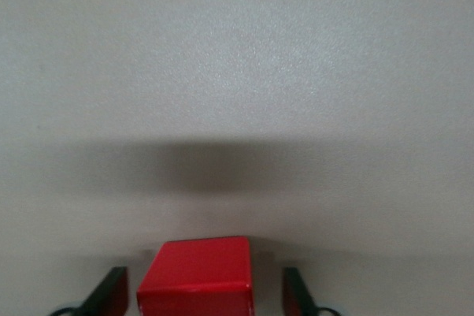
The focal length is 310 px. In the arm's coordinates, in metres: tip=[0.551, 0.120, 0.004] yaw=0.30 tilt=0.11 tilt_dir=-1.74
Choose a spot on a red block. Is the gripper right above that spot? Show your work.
Red block: at (194, 296)
Going straight down, the gripper lands at: (205, 278)
Gap right in the picture ~ -0.001 m
Gap up in the picture ~ 0.012 m (as if seen from straight overhead; perspective puts the point's pixel below the landing spot)
Picture right, in the arm's axes = (cos(yaw), sin(yaw)) = (cos(0.30), sin(0.30)) = (0.955, 0.296)
Picture up, in the arm's axes = (-sin(yaw), cos(yaw)) = (-0.296, 0.955)
Move = gap right * picture right + gap up * picture up = -0.001 * (0.955, 0.296) + 0.012 * (-0.296, 0.955) = (-0.005, 0.011) m
Target = tip + move = (0.551, 0.120) + (-0.005, 0.011) = (0.546, 0.131) m
Length of the move = sqrt((-0.005)**2 + 0.011**2) = 0.012 m
Lined up (within 0.02 m)? 0.012 < 0.02, so yes
